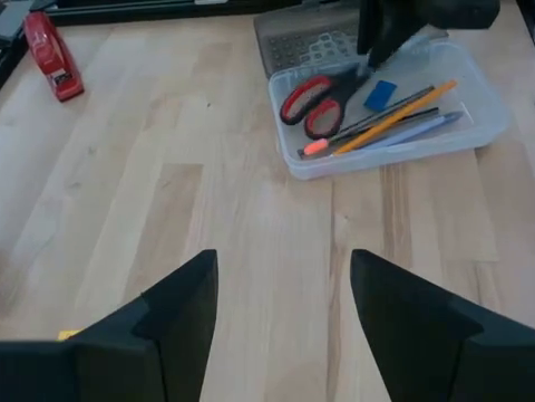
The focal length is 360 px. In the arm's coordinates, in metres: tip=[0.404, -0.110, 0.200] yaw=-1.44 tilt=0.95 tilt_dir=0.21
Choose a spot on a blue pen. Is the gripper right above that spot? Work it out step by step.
Blue pen: at (410, 133)
Spot straight below the gripper: (296, 376)
Offset right in the image ≈ 0.133 m
Offset up in the image ≈ 0.224 m
Image right, in the arm's axes = (cos(yaw), sin(yaw)) = (cos(-1.44), sin(-1.44)) = (0.130, -0.991)
Image up, in the arm's axes = (-sin(yaw), cos(yaw)) = (0.991, 0.130)
Move = offset right · image right + offset up · image up = 0.133 · (0.130, -0.991) + 0.224 · (0.991, 0.130) = (0.239, -0.103) m
Target = tip + move = (0.404, -0.110) + (0.239, -0.103) = (0.643, -0.213) m
Length of the move = √(0.239² + (-0.103)²) = 0.260 m
Lined up (within 0.02 m)? 0.260 ≥ 0.02, so no
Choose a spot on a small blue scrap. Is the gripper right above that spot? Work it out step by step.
Small blue scrap: at (378, 99)
Spot straight below the gripper: (296, 376)
Offset right in the image ≈ 0.110 m
Offset up in the image ≈ 0.275 m
Image right, in the arm's axes = (cos(yaw), sin(yaw)) = (cos(-1.44), sin(-1.44)) = (0.130, -0.991)
Image up, in the arm's axes = (-sin(yaw), cos(yaw)) = (0.991, 0.130)
Move = offset right · image right + offset up · image up = 0.110 · (0.130, -0.991) + 0.275 · (0.991, 0.130) = (0.287, -0.073) m
Target = tip + move = (0.404, -0.110) + (0.287, -0.073) = (0.691, -0.183) m
Length of the move = √(0.287² + (-0.073)²) = 0.296 m
Lined up (within 0.02 m)? 0.296 ≥ 0.02, so no
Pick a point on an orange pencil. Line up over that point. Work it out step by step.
Orange pencil: at (445, 88)
Spot straight below the gripper: (296, 376)
Offset right in the image ≈ 0.181 m
Offset up in the image ≈ 0.276 m
Image right, in the arm's axes = (cos(yaw), sin(yaw)) = (cos(-1.44), sin(-1.44)) = (0.130, -0.991)
Image up, in the arm's axes = (-sin(yaw), cos(yaw)) = (0.991, 0.130)
Move = offset right · image right + offset up · image up = 0.181 · (0.130, -0.991) + 0.276 · (0.991, 0.130) = (0.297, -0.143) m
Target = tip + move = (0.404, -0.110) + (0.297, -0.143) = (0.701, -0.253) m
Length of the move = √(0.297² + (-0.143)²) = 0.330 m
Lined up before the move (within 0.02 m)? 0.330 ≥ 0.02, so no
